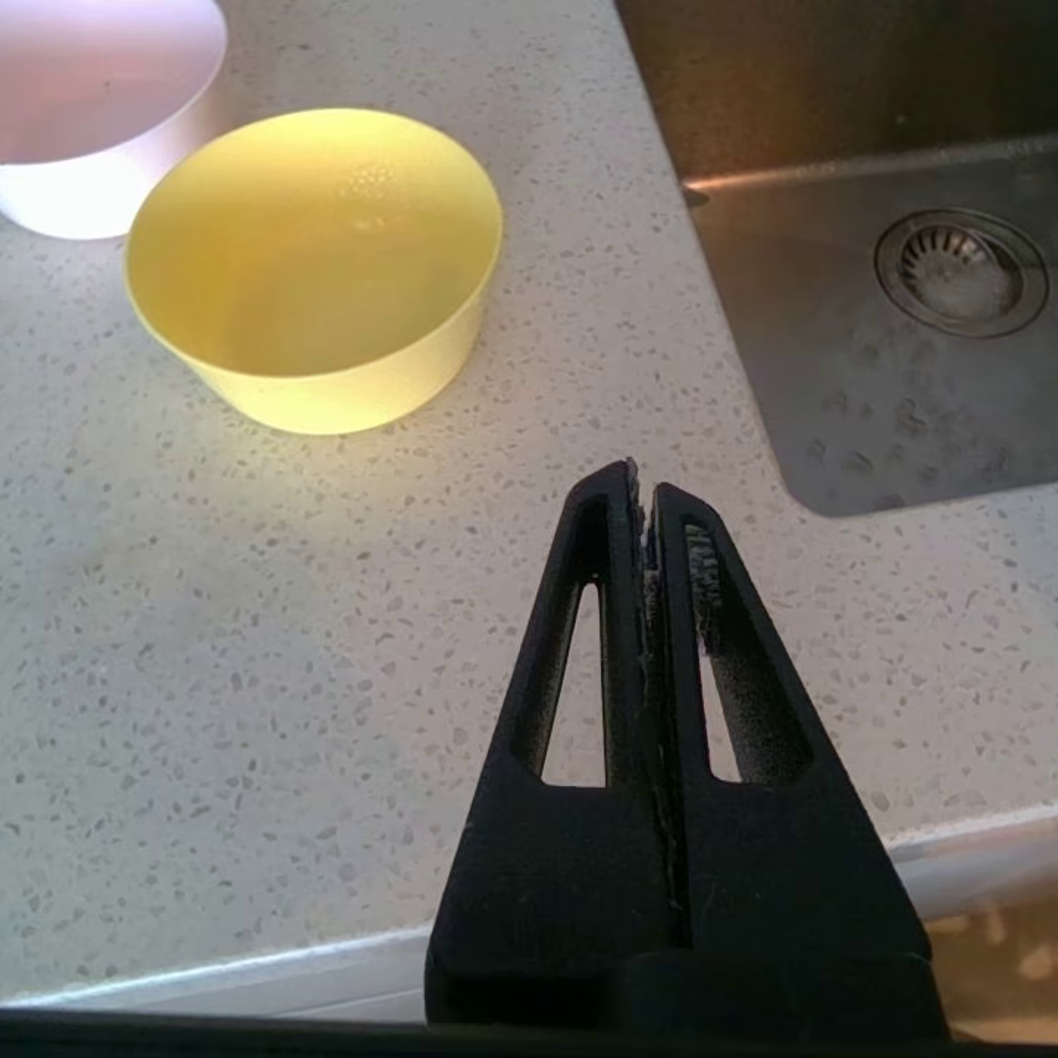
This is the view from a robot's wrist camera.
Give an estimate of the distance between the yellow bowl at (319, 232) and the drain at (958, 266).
Looks like 19.1 inches.
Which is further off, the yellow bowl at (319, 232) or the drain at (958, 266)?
It would be the drain.
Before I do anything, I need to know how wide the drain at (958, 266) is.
Looks like 4.4 inches.
